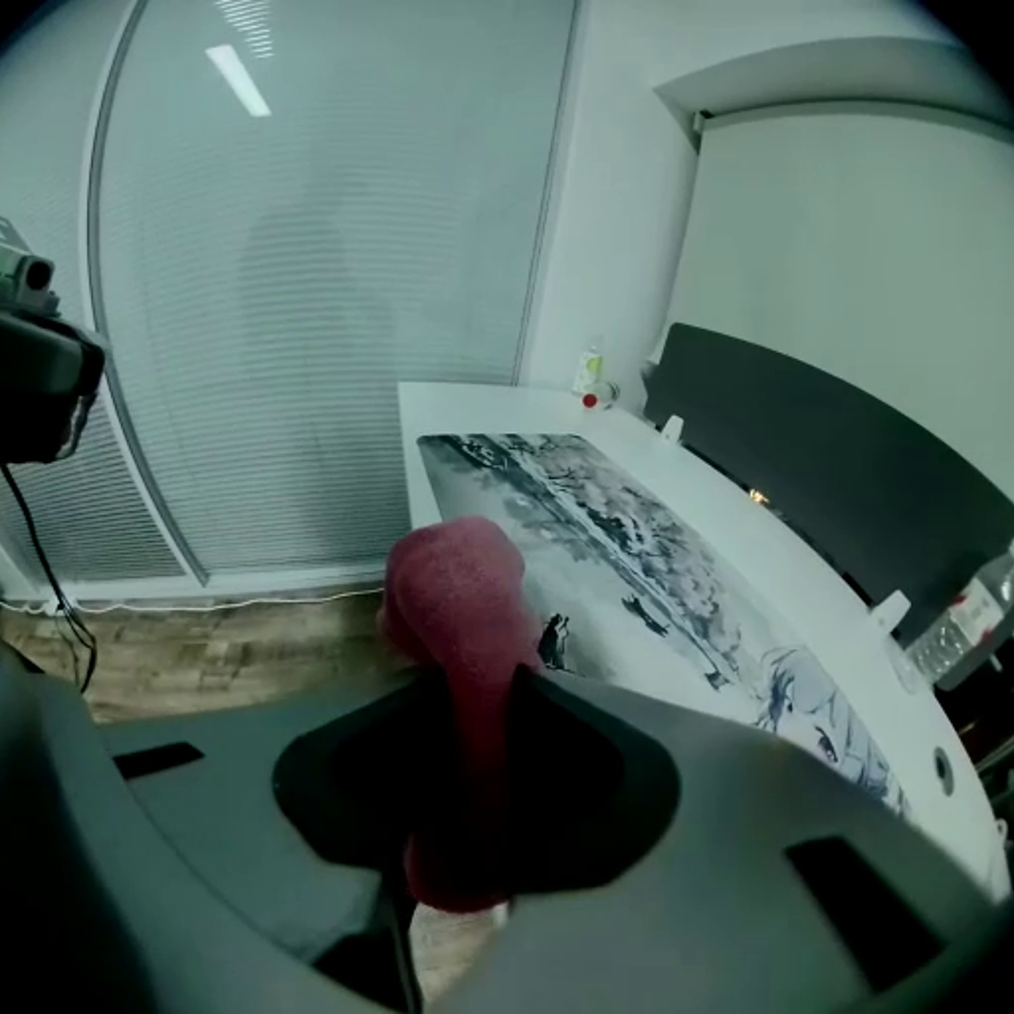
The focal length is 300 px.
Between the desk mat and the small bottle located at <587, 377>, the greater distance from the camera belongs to the small bottle.
